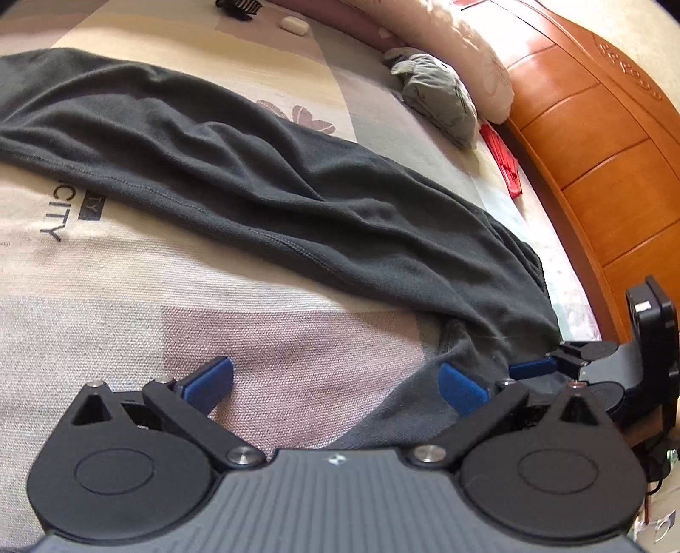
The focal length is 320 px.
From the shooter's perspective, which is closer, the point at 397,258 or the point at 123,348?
the point at 123,348

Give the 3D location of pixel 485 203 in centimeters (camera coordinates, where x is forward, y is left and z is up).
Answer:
(44.7, -23.5, 13.2)

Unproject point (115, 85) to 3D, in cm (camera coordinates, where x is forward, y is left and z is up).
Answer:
(16.3, 17.1, 15.7)

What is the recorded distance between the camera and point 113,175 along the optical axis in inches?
5.67

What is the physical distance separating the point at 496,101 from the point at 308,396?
93.9cm

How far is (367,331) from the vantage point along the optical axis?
203 mm

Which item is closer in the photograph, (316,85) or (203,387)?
(203,387)

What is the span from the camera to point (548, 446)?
53 mm

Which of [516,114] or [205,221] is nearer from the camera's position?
[205,221]

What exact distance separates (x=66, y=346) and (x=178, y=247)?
0.081m

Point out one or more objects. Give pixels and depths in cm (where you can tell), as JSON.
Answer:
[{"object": "bed", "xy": [106, 332], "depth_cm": 11.6}, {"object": "orange wooden headboard", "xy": [603, 141]}, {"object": "long floral pillow", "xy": [467, 46], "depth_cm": 58.0}, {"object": "folded grey garment", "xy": [442, 98], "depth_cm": 42.4}]

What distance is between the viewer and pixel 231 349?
0.150 metres

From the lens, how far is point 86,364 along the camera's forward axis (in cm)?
10.4

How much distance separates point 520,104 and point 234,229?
3.676ft

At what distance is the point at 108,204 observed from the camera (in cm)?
14.1

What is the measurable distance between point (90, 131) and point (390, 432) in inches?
10.47

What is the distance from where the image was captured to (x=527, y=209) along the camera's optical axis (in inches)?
23.77

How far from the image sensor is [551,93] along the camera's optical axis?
2.396ft
